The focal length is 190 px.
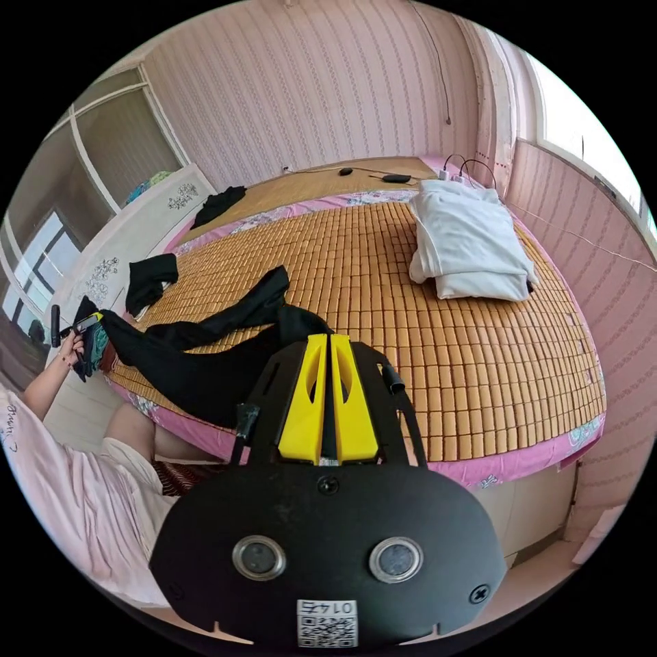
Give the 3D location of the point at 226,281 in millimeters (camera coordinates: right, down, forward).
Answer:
(-327, -166, 541)

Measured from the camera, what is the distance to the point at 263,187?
1.088 metres

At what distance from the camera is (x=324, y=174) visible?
0.942 meters

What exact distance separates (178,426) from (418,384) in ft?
1.658

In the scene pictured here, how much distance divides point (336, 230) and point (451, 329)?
16.90 inches

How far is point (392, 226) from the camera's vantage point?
486 mm

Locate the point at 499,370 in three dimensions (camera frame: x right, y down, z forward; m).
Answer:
(0.280, 0.059, 0.241)

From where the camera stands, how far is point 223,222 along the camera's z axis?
904mm

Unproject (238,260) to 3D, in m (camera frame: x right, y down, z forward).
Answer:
(-0.314, -0.254, 0.589)

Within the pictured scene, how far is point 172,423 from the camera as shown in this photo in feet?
1.117

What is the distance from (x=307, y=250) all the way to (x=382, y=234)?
0.703 feet

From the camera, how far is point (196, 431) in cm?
31.4

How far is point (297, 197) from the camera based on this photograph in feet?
2.587

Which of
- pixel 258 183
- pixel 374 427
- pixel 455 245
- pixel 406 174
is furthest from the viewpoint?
pixel 258 183

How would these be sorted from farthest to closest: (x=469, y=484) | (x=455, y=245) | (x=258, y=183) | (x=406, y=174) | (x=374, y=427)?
1. (x=258, y=183)
2. (x=406, y=174)
3. (x=455, y=245)
4. (x=469, y=484)
5. (x=374, y=427)

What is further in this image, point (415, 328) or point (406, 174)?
point (406, 174)

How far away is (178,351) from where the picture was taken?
0.419 metres

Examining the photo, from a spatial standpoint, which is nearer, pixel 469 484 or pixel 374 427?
pixel 374 427

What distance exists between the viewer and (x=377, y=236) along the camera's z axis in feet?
1.560

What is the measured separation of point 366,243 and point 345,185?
540 millimetres

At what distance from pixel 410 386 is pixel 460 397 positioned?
81 mm

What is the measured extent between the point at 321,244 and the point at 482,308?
430mm
